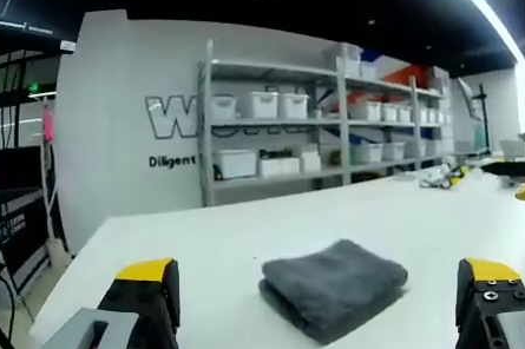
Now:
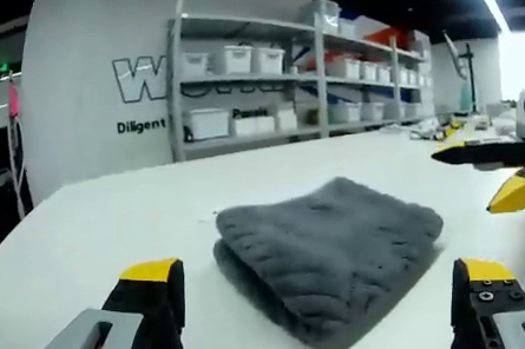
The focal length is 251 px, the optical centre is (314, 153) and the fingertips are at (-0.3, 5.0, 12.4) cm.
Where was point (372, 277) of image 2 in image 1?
[350, 304]
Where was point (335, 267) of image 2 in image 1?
[328, 298]
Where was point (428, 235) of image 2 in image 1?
[394, 282]
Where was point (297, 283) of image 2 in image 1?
[308, 304]
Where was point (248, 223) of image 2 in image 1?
[282, 269]
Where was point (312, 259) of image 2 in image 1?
[316, 293]
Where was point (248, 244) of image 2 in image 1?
[281, 281]
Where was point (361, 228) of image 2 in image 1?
[348, 276]
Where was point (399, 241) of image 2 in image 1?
[369, 285]
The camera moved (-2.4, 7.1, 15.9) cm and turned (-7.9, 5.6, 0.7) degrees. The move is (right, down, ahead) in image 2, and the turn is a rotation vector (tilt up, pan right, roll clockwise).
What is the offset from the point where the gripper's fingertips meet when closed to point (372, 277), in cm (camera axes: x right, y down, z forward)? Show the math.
In image 1: (350, 304)
Lens distortion: too large to triangulate
Estimated depth ~ 17.0 cm
Right of the camera ~ 4.4 cm
Down from the camera ~ 9.5 cm
Offset = (right, down, depth) - fingertips = (4.4, 9.5, 17.0) - (-0.3, 5.0, 12.4) = (4.7, 4.5, 4.6) cm
If I closed now, would that point be between the fingertips? no
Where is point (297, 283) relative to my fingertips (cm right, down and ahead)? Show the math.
In image 1: (308, 304)
Lens distortion: too large to triangulate
Estimated depth ~ 16.0 cm
Right of the camera ~ -1.2 cm
Down from the camera ~ 9.3 cm
Offset = (right, down, depth) - fingertips = (-1.2, 9.3, 16.0) - (-0.3, 5.0, 12.4) = (-0.9, 4.3, 3.6) cm
If I closed now, would that point be between the fingertips? no
